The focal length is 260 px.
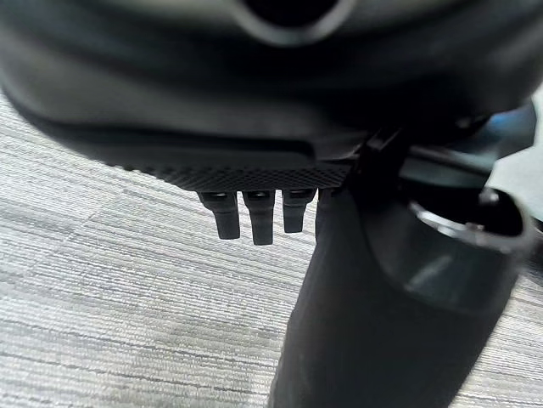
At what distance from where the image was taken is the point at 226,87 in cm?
4.6

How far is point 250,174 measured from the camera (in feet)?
0.240

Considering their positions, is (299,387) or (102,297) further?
(102,297)

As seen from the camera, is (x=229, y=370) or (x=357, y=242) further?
(x=229, y=370)

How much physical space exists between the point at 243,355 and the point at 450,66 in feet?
0.683

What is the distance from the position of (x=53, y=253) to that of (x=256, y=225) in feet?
0.574

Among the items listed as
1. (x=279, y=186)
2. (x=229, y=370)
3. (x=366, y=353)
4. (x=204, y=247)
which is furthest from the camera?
(x=204, y=247)

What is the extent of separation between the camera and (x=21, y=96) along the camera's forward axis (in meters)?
0.047

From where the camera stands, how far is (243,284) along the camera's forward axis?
9.43 inches

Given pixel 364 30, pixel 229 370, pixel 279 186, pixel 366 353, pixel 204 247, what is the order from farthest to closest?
pixel 204 247 > pixel 229 370 > pixel 279 186 > pixel 366 353 > pixel 364 30

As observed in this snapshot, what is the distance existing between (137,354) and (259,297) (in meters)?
0.100

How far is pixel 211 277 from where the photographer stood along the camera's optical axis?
233 millimetres

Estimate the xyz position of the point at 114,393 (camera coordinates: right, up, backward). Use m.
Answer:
(-0.101, -0.107, -0.152)

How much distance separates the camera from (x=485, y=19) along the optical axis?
3.8 cm

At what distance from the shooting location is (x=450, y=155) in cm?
5.8

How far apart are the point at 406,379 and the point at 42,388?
0.193 m

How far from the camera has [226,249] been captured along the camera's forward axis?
26.4cm

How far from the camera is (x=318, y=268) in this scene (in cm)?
7.3

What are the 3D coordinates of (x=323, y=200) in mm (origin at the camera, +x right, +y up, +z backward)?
(14, 5, -94)

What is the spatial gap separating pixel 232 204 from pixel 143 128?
7.8 centimetres

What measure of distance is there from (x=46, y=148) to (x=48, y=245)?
142mm

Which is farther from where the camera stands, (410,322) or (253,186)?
(253,186)

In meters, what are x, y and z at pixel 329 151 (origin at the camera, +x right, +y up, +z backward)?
(0.011, 0.015, -0.061)
